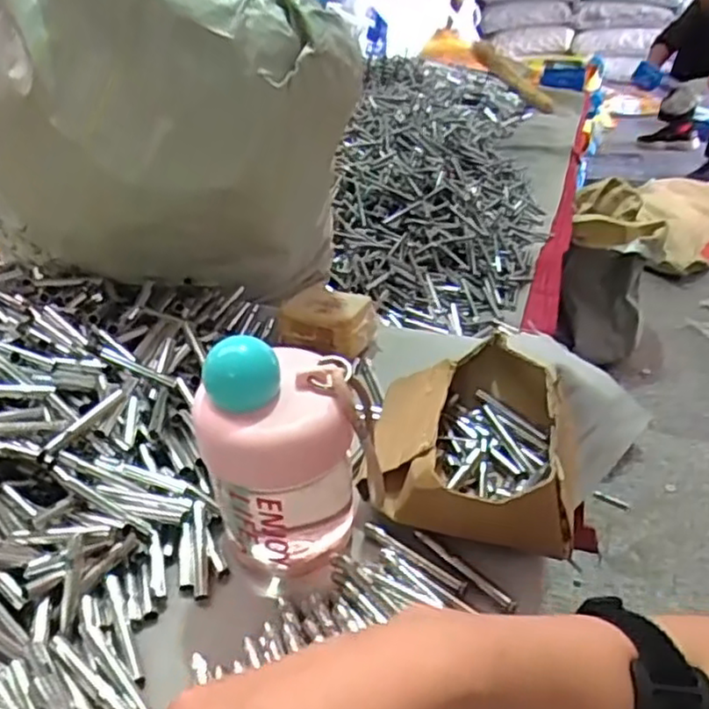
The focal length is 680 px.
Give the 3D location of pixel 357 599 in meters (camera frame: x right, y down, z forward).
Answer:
(0.002, 0.144, 0.400)

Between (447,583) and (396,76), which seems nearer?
(447,583)

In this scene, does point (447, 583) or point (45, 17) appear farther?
point (45, 17)

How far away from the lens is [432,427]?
472 mm

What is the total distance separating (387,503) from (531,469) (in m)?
0.120

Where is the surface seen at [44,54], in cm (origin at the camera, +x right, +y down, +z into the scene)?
(-24.4, -23.6, 53.6)

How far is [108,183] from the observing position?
0.579 m

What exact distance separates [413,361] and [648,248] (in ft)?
3.938

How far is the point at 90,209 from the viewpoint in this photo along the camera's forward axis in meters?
0.610

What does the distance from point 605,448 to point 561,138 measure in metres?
1.521

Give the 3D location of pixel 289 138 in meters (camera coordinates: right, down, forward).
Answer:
(-0.053, -0.175, 0.550)

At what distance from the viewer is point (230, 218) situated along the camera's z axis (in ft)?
1.983

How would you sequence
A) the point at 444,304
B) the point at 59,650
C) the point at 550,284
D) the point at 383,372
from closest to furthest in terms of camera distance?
the point at 59,650, the point at 383,372, the point at 444,304, the point at 550,284

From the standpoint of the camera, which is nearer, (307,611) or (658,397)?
(307,611)

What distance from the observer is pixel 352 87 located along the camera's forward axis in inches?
22.22

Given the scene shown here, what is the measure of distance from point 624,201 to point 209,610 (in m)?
1.760

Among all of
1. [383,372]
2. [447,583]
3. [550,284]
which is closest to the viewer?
[447,583]

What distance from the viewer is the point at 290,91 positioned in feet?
1.658

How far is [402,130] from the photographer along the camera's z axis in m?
1.259

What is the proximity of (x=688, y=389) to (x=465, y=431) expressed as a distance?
55.66 inches

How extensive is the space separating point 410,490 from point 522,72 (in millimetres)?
2463

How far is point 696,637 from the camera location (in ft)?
0.954

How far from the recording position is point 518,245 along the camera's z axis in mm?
1286
